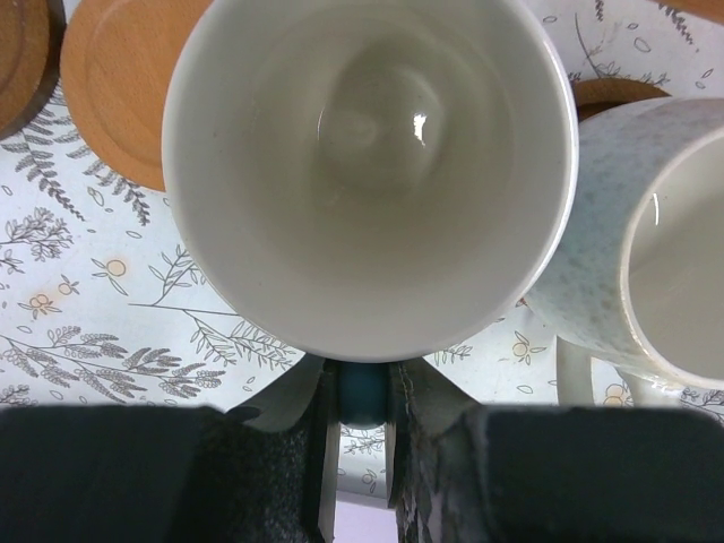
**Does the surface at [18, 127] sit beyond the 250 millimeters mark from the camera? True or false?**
false

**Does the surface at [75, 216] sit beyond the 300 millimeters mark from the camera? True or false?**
false

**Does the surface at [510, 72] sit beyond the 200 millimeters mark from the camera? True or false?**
false

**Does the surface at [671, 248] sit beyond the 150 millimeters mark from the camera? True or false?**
true

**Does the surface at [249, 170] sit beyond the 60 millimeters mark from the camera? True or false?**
true

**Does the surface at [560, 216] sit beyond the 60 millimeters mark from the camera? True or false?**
true

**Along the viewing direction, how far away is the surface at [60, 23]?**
Looks like 178 millimeters.

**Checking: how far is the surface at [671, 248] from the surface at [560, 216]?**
Roughly 135 millimeters in a straight line.

